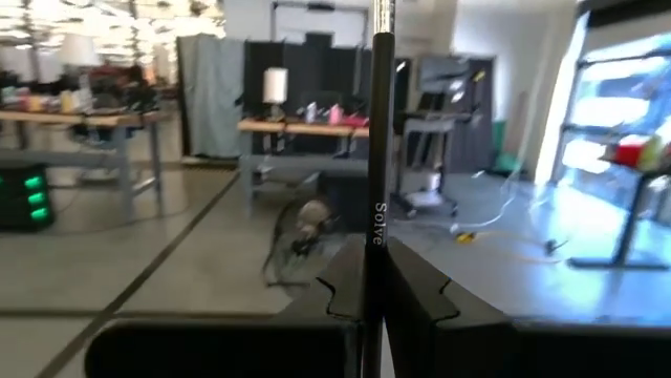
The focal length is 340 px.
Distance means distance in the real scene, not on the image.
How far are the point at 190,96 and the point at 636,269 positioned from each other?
4818 millimetres

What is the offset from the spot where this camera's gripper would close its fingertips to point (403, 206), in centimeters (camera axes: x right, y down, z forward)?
(59.6, 11.3, 309.1)

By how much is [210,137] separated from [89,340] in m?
3.391

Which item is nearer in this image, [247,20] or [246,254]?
[246,254]

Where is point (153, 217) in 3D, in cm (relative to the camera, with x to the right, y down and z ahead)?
(-150.8, 20.8, 274.9)

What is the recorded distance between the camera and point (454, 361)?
0.050 m

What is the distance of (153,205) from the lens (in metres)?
3.026

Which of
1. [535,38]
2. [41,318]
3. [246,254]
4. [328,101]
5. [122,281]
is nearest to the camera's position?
[41,318]

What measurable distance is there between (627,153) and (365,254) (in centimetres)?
261.7

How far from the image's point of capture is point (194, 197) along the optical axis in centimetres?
328.1

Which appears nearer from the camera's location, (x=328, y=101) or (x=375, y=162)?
(x=375, y=162)

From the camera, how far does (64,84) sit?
2.531 meters

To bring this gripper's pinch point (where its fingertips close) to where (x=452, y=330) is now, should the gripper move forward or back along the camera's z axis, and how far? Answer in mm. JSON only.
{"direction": "back", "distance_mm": 57}

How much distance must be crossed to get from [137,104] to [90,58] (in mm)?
492

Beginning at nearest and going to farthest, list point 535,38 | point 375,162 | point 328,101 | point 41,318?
point 375,162 < point 41,318 < point 328,101 < point 535,38

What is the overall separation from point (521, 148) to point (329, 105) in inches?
115.69

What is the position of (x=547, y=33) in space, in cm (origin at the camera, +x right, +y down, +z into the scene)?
(253.1, -192.5, 406.5)

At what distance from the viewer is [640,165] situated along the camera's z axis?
1.942m

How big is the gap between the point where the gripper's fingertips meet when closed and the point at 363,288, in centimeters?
3.8

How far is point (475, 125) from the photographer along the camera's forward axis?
2960 mm

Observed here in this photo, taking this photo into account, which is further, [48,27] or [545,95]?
[545,95]

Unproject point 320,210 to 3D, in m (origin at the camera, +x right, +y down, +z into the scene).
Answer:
(-0.091, 0.090, 1.683)

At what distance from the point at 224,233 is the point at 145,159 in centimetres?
149.2

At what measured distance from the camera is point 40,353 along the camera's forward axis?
1.351 meters

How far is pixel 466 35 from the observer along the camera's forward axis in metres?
4.194

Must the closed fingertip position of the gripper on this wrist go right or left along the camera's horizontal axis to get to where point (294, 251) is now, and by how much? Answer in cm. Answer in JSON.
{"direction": "left", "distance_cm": 23.5}

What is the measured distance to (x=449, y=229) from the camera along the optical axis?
9.516 feet
